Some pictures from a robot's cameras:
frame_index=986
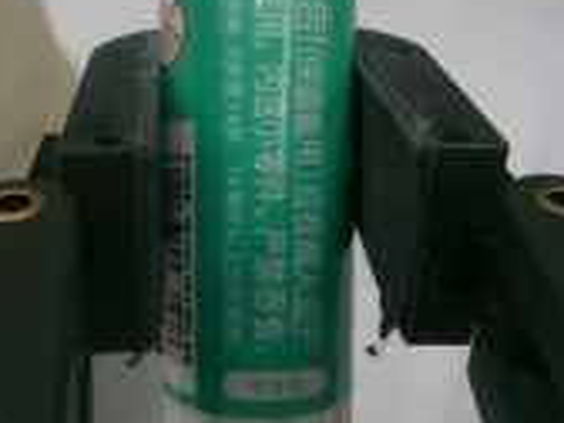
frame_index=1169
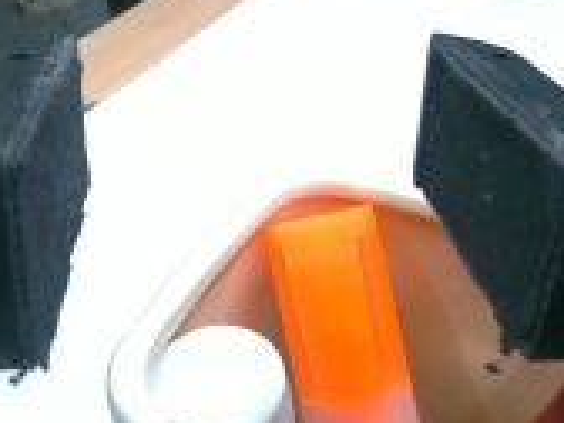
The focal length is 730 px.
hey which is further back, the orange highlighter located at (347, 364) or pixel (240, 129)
pixel (240, 129)
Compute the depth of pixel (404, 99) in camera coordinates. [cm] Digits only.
39.5
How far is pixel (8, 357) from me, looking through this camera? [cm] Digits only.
8.4
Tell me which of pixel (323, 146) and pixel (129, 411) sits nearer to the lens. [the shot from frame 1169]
pixel (129, 411)
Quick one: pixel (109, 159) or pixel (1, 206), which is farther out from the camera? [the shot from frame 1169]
pixel (109, 159)
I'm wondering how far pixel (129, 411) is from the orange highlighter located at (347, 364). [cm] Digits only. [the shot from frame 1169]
5.0
